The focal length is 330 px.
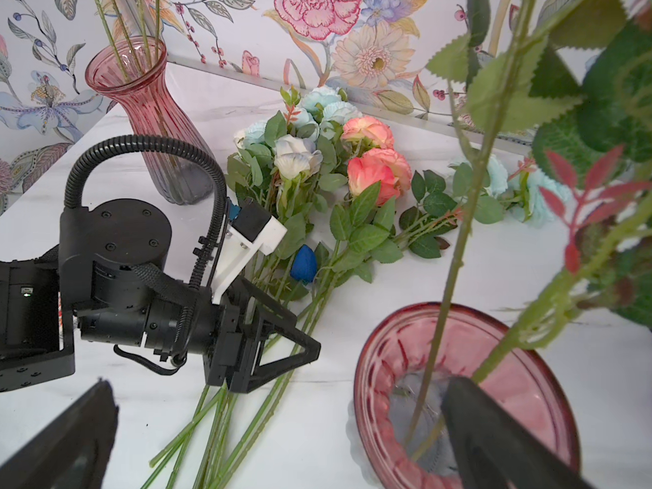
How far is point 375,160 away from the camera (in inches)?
16.79

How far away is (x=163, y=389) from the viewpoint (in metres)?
0.39

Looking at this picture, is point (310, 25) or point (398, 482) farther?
point (310, 25)

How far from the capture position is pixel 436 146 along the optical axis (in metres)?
0.54

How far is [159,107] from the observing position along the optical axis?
387 mm

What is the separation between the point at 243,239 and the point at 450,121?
17.62 inches

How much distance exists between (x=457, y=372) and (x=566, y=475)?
15.5 centimetres

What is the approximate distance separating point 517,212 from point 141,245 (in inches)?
17.52

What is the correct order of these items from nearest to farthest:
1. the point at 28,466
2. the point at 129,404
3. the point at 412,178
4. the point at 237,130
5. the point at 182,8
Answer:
the point at 28,466
the point at 129,404
the point at 412,178
the point at 237,130
the point at 182,8

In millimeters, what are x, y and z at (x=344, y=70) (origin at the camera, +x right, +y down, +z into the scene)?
(30, -286, 575)

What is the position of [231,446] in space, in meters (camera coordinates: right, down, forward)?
(-0.103, 0.199, 0.361)

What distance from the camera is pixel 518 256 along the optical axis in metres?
0.45

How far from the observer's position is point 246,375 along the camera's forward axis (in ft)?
0.87

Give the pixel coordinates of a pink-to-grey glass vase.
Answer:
(534, 394)

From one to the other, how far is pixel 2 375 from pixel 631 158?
12.88 inches

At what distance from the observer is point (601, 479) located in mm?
351

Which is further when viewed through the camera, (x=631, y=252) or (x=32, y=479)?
(x=631, y=252)

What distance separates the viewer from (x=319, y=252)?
452 millimetres
